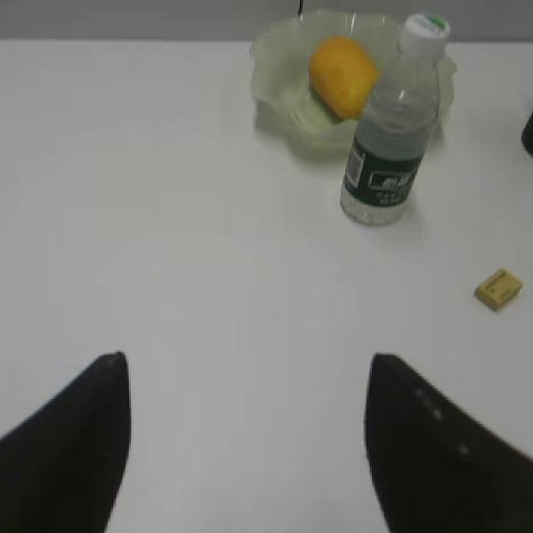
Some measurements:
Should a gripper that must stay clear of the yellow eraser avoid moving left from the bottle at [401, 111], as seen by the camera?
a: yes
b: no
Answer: b
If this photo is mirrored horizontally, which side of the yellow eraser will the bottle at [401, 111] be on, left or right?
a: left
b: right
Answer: b
